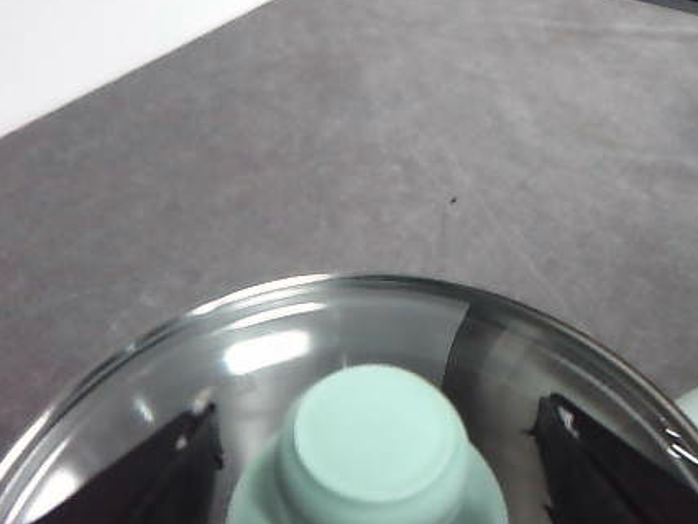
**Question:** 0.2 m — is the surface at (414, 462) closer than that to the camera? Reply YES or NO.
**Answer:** YES.

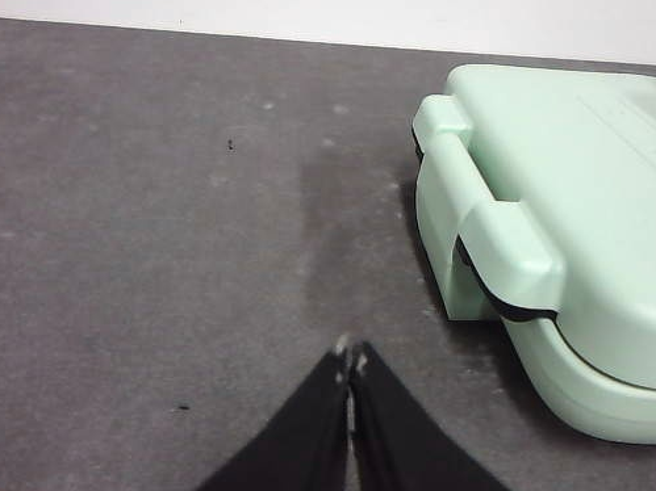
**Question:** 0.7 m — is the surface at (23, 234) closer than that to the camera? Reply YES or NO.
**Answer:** YES.

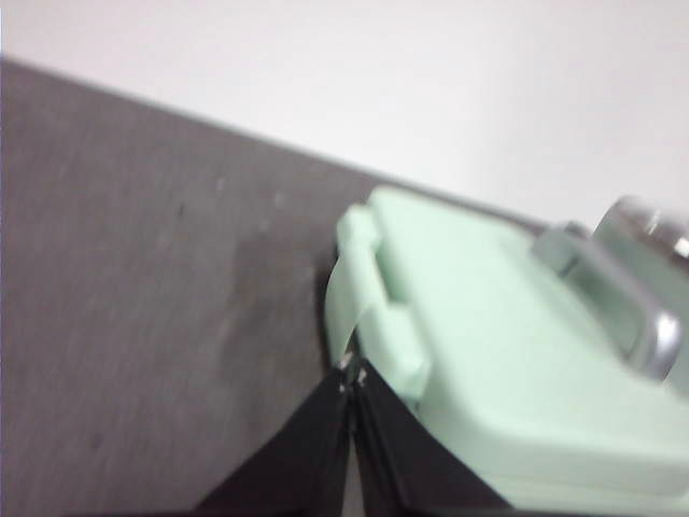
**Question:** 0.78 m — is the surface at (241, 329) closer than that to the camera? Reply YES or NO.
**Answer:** YES.

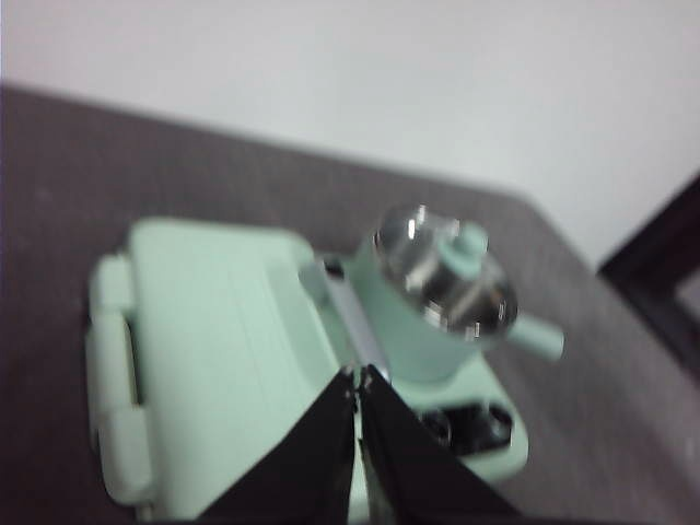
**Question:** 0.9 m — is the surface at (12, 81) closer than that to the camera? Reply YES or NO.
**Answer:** YES.

